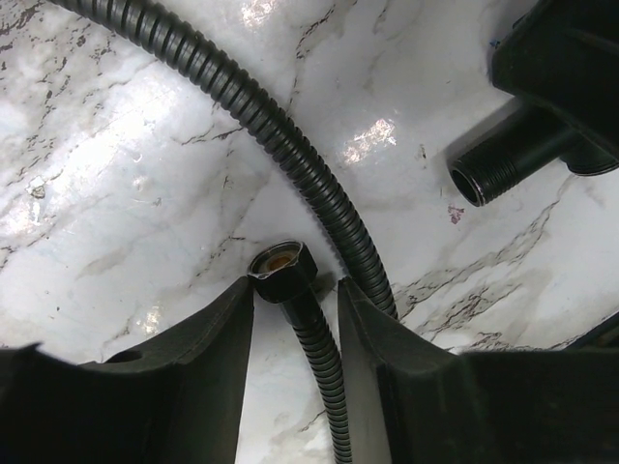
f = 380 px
What's the depth to point (508, 64)?
[a] 13 cm
[b] 22 cm
[c] 7 cm
[a]
What's the depth to point (157, 141)?
[a] 6 cm
[b] 27 cm
[c] 57 cm
[d] 13 cm
[d]
What's the depth to point (260, 318)?
[a] 10 cm
[b] 16 cm
[c] 25 cm
[b]
What's the depth to point (352, 15)?
[a] 57 cm
[b] 12 cm
[c] 27 cm
[b]
What's the depth to point (175, 257)?
[a] 56 cm
[b] 23 cm
[c] 36 cm
[d] 14 cm
[d]
What's the depth to point (466, 262)?
[a] 47 cm
[b] 17 cm
[c] 28 cm
[b]
